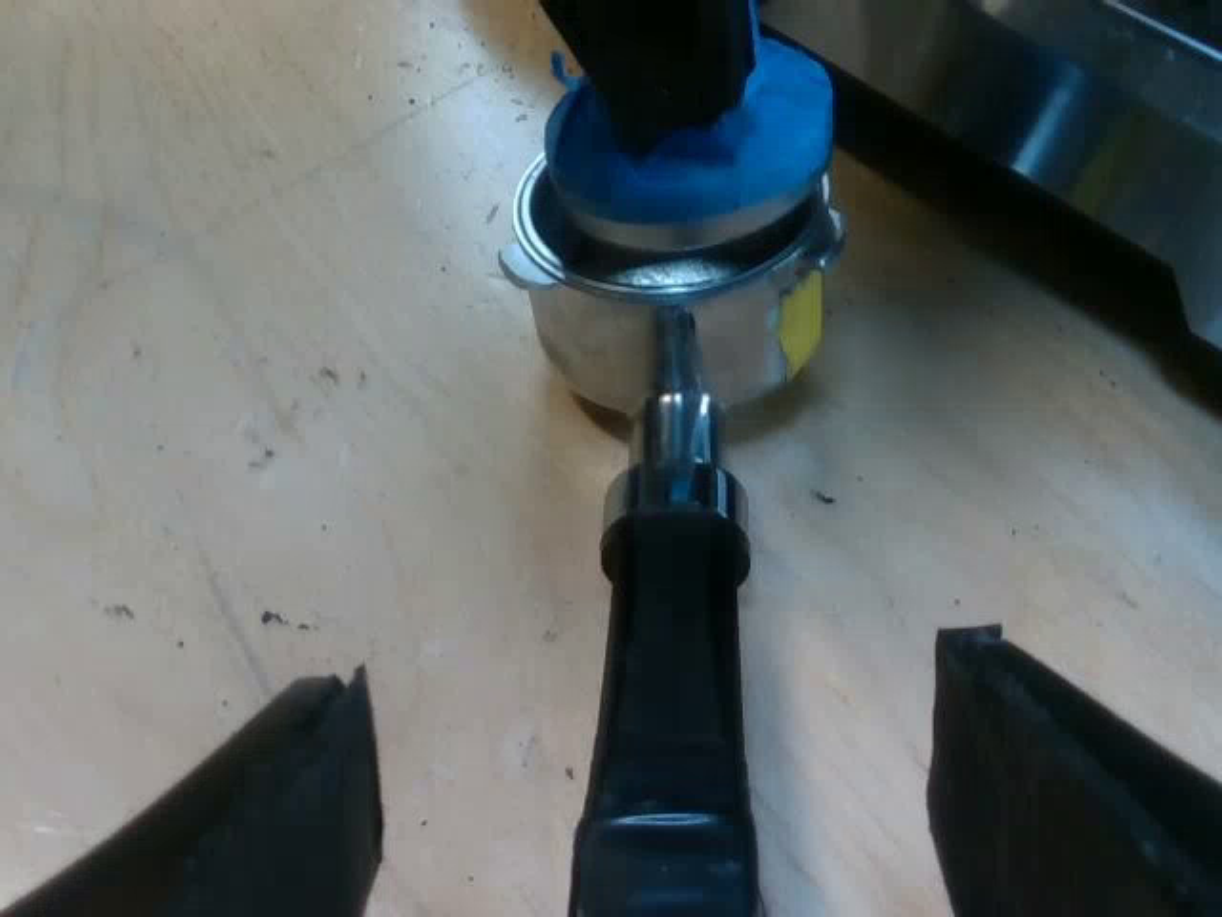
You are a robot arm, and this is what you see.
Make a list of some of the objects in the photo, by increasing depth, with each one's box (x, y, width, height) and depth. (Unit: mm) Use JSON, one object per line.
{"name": "black handled metal portafilter", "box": [569, 308, 189, 609], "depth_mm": 154}
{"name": "black handled metal portafilter", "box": [540, 0, 214, 153], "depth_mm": 177}
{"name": "stainless steel espresso machine", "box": [760, 0, 462, 348], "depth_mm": 224}

